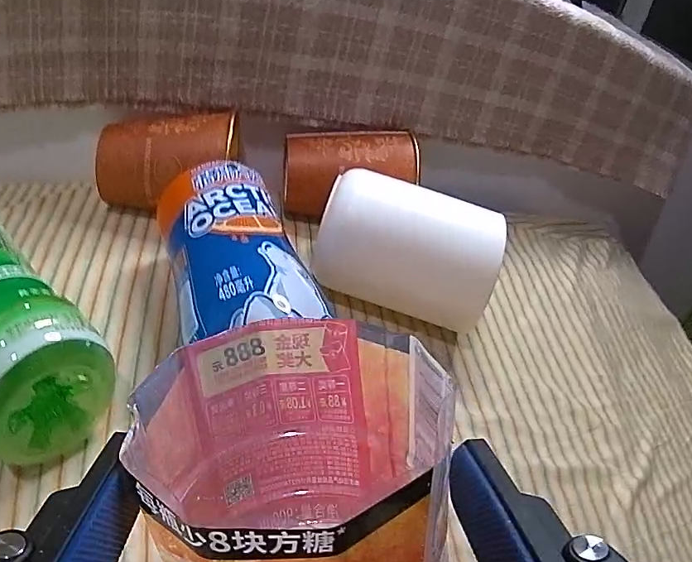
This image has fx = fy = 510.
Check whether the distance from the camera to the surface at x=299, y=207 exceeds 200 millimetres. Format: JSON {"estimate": true}
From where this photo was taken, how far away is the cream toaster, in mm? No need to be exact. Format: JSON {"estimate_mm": null}
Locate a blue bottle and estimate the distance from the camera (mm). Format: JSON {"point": [239, 253], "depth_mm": 212}
